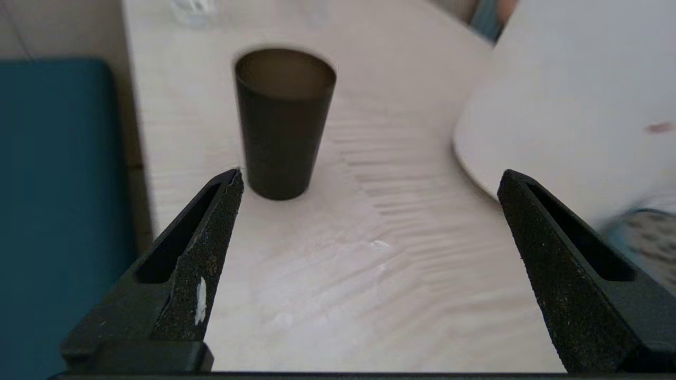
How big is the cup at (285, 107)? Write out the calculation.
True size ≈ 12.7 cm
Opposite edges: (285, 48), (285, 200)
Size in pixels = 200 - 48 = 152 px
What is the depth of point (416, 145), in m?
0.413
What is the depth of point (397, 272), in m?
0.284
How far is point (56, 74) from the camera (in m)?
0.854
